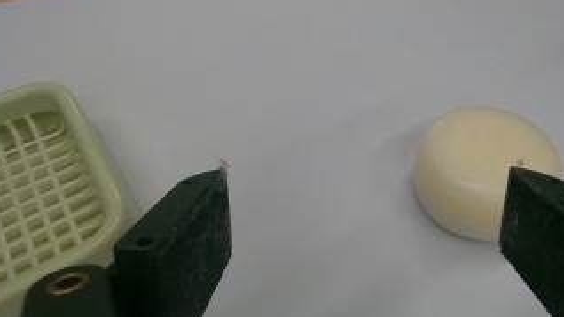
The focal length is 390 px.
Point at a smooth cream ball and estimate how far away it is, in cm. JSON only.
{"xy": [481, 140], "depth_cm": 17.9}
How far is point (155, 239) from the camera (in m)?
0.067
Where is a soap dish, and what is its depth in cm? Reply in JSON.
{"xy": [43, 209], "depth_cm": 17.4}
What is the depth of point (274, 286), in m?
0.172
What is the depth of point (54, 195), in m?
0.181
